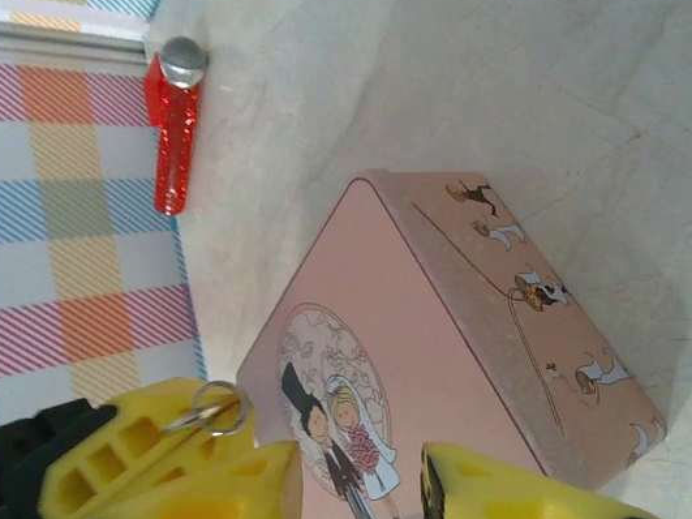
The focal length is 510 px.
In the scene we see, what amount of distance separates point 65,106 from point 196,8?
0.300m

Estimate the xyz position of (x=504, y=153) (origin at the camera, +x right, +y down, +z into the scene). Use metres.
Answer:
(0.088, -0.059, 0.284)

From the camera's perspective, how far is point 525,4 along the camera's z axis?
0.265 metres

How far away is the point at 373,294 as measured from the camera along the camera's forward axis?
255mm

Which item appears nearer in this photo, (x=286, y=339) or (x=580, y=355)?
(x=580, y=355)

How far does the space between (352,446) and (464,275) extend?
0.408 feet

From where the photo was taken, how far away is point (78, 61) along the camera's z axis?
0.789 meters

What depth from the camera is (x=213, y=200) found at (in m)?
0.628

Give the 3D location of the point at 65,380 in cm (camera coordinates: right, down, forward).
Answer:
(-37.7, 16.2, 68.5)

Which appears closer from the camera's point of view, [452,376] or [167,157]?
[452,376]

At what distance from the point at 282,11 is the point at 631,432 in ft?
1.372

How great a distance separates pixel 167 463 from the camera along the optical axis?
15.2 centimetres

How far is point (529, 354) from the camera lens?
216mm

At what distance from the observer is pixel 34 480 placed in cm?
14.9

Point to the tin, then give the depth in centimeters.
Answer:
(450,326), 21.4 centimeters

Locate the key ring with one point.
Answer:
(216,410)

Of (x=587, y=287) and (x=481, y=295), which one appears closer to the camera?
(x=481, y=295)

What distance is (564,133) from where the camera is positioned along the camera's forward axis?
0.835 ft

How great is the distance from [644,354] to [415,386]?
10.8 centimetres
